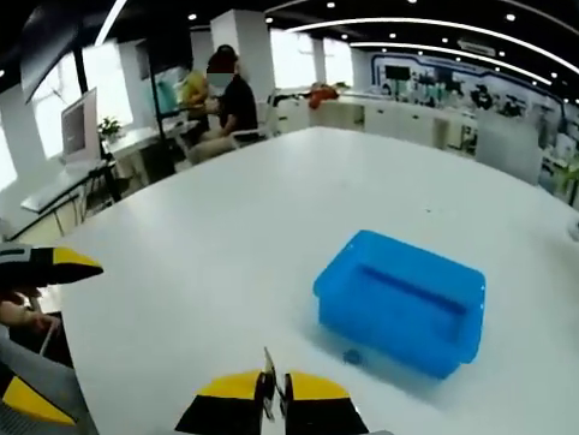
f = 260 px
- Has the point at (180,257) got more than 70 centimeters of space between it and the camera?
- No.
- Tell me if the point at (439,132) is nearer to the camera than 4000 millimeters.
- Yes.
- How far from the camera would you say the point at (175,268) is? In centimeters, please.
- 34.3 centimeters.
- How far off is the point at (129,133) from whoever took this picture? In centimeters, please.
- 249.4 centimeters.
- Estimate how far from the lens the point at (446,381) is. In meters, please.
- 0.172 meters.
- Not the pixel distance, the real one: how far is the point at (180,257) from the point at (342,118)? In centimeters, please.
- 319.3 centimeters.
